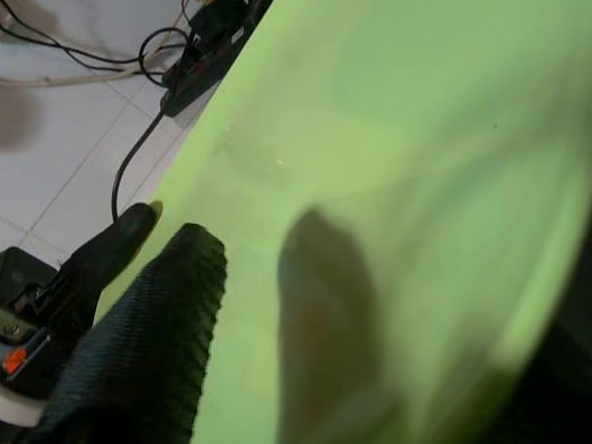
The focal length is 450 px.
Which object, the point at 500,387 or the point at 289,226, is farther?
the point at 289,226

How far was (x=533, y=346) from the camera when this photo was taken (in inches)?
2.75

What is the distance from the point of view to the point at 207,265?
8.3 cm

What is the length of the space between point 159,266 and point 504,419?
6.1 centimetres

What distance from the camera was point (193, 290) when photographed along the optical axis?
0.075 m

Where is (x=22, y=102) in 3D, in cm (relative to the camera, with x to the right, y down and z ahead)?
(-41.8, -18.3, 66.5)

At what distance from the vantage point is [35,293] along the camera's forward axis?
8.90 inches

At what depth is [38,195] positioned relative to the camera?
2.340 ft

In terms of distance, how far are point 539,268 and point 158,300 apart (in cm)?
6.3

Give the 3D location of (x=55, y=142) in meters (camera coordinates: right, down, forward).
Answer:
(-0.386, -0.127, 0.699)

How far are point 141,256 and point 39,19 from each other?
1.968 feet

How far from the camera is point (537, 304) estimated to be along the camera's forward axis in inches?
2.79

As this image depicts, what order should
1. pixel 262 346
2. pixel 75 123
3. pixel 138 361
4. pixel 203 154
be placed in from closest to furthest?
pixel 138 361 < pixel 262 346 < pixel 203 154 < pixel 75 123

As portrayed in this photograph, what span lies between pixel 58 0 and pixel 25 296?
0.590 m

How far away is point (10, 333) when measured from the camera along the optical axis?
0.203m

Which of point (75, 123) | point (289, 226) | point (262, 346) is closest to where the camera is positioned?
point (262, 346)

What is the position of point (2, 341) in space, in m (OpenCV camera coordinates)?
(-0.137, 0.056, 0.205)

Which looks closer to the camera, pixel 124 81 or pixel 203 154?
pixel 203 154

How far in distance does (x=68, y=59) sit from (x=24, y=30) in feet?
0.221

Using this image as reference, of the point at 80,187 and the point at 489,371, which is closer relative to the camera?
the point at 489,371

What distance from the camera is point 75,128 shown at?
70.3 cm

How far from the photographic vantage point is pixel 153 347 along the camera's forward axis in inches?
2.49

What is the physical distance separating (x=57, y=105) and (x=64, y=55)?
7.7 centimetres
